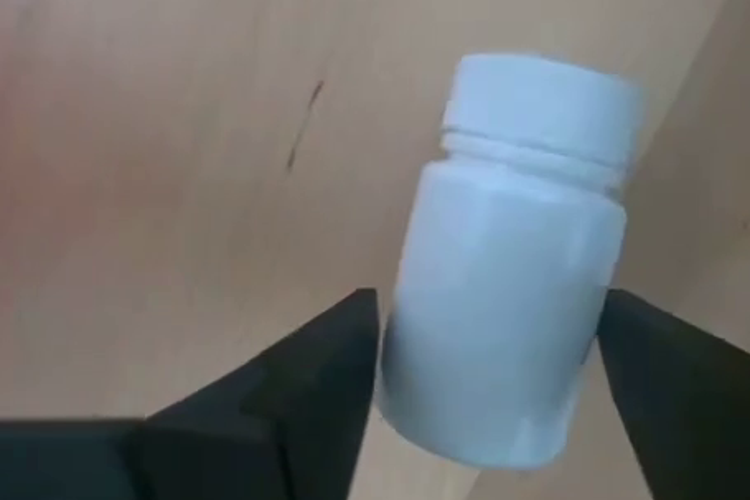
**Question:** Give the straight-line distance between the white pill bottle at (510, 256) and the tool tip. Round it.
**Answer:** I'd put it at 1 inch.

